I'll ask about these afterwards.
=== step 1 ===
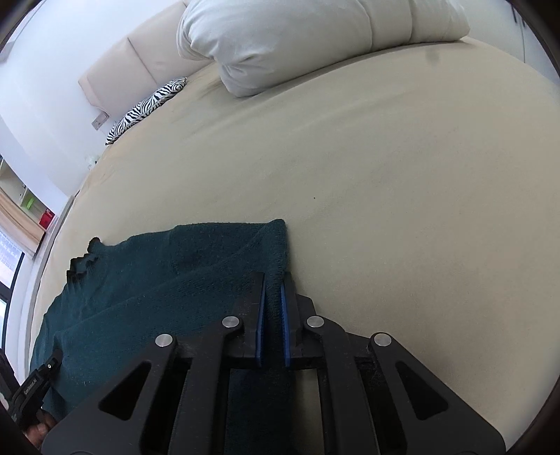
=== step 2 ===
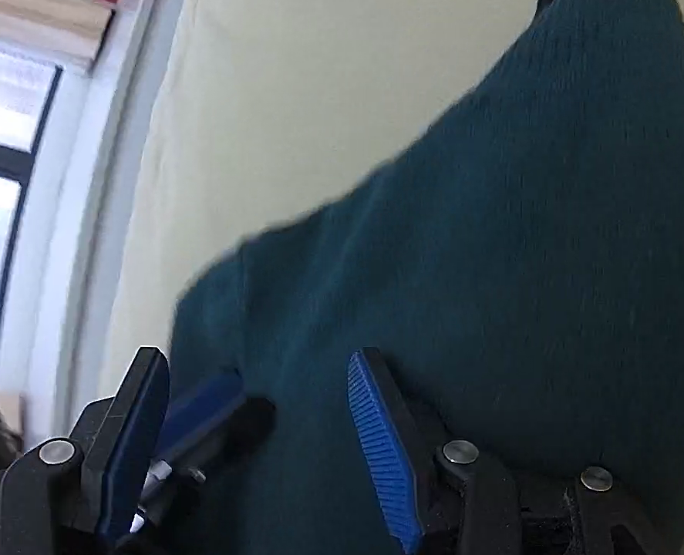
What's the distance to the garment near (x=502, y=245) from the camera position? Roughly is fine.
10 centimetres.
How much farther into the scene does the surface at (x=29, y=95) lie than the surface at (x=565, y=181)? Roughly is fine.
185 centimetres.
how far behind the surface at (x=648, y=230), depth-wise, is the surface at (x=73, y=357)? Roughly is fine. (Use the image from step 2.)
109 centimetres.
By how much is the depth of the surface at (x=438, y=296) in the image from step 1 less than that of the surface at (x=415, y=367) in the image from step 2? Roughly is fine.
4 centimetres.
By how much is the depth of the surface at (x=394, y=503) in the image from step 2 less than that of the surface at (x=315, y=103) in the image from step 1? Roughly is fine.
12 centimetres.
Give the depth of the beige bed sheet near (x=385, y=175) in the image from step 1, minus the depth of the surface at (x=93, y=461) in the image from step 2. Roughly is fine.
5 centimetres.
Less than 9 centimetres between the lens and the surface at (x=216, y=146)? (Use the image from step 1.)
No.
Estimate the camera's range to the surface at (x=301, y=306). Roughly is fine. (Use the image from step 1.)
9 centimetres.
